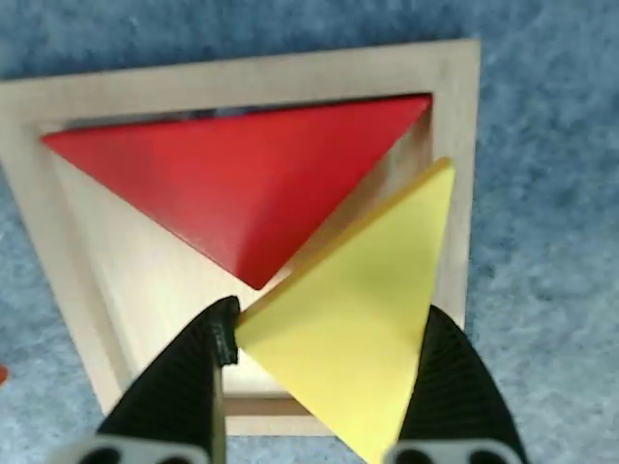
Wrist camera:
what depth is point (250,78) at
Round it.
Answer: Approximately 10cm.
Tell me how far into the scene point (510,112) sits, measured from the camera. Round it.
Answer: Around 11cm.
If you measured straight from the large red wooden triangle at (243,175) to point (510,112) with a ruler, what would you get? Round it.
Answer: It's about 7cm.
